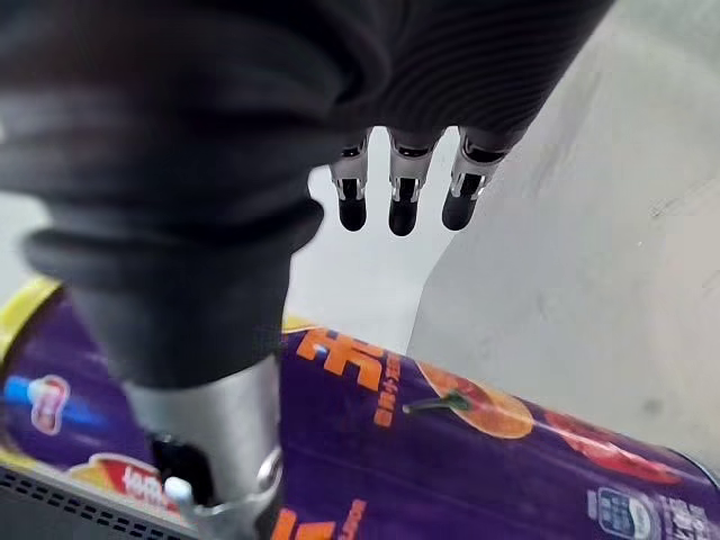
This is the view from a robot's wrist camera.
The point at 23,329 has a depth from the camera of 3 inches.
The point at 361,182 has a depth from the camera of 6 inches.
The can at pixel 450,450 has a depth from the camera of 4 inches.
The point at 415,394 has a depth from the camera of 4 inches.
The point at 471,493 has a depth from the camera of 3 inches.
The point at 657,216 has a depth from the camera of 8 inches.
